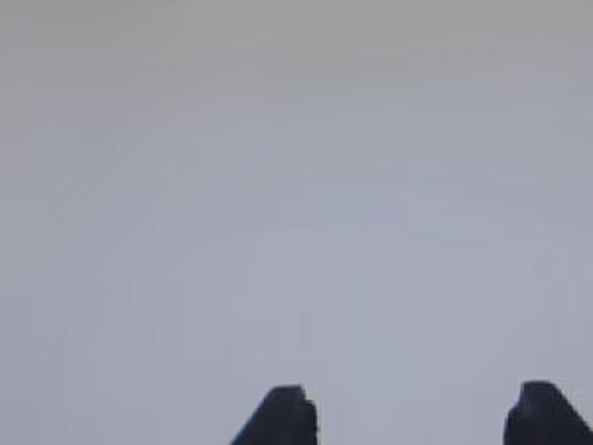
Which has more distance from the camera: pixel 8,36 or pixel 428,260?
I think pixel 8,36.
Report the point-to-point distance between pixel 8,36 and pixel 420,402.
They're about 0.299 metres apart.
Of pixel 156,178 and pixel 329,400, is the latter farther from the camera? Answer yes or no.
No
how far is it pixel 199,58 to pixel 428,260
0.169 metres
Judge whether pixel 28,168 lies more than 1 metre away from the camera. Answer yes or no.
No
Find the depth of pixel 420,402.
Around 0.353 metres.
